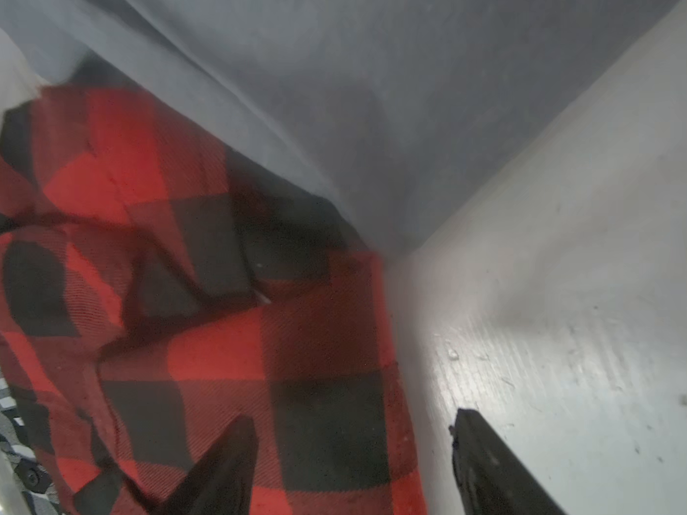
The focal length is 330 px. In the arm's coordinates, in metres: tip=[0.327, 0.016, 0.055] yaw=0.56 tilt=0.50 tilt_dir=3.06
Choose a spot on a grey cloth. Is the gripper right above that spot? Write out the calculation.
Grey cloth: at (376, 59)
Going straight down, the gripper lands at: (344, 400)
Gap right in the image ≈ 0.007 m
Gap up in the image ≈ 0.094 m
Image right, in the arm's axes = (cos(yaw), sin(yaw)) = (cos(0.56), sin(0.56)) = (0.847, 0.531)
Image up, in the arm's axes = (-sin(yaw), cos(yaw)) = (-0.531, 0.847)
Move = gap right × image right + gap up × image up = 0.007 × (0.847, 0.531) + 0.094 × (-0.531, 0.847) = (-0.044, 0.083) m
Goal = tip + move = (0.327, 0.016) + (-0.044, 0.083) = (0.283, 0.099) m
Distance to move = √((-0.044)² + 0.083²) = 0.094 m
Lined up (within 0.02 m)? 0.094 ≥ 0.02, so no
